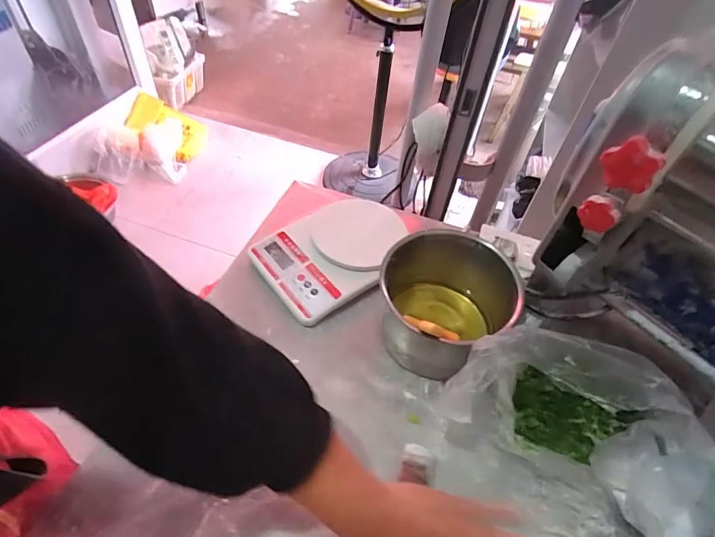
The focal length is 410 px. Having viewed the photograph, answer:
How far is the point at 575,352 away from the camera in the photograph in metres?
0.377

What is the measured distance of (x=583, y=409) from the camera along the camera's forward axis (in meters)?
0.482

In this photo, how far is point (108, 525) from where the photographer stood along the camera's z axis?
14.79 inches

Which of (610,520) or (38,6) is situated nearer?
(610,520)

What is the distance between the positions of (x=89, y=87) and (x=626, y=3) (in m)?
2.013

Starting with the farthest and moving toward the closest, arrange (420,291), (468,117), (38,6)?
(38,6) > (468,117) > (420,291)

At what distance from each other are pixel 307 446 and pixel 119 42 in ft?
6.835

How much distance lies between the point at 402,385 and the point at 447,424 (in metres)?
0.068

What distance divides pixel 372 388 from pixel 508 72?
8.633 feet

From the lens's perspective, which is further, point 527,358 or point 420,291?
point 420,291

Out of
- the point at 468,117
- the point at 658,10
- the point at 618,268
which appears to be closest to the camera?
the point at 618,268

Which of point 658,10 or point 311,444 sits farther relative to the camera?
point 658,10

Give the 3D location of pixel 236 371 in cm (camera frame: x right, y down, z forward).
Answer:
(-8.0, 6.8, 27.5)

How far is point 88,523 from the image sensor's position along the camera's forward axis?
37.7 cm

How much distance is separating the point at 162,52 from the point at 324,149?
0.867 m

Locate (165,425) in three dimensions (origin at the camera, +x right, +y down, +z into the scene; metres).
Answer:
(-0.130, 0.106, 0.280)

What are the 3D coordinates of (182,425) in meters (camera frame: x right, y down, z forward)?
(-0.119, 0.107, 0.282)

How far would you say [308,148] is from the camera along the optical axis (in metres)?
2.086

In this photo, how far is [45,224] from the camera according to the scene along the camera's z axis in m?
0.212

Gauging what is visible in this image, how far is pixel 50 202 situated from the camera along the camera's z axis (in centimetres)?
20.4

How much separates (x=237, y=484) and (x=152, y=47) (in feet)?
7.333

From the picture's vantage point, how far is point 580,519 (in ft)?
1.360

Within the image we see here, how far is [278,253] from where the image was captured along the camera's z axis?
57.7 cm
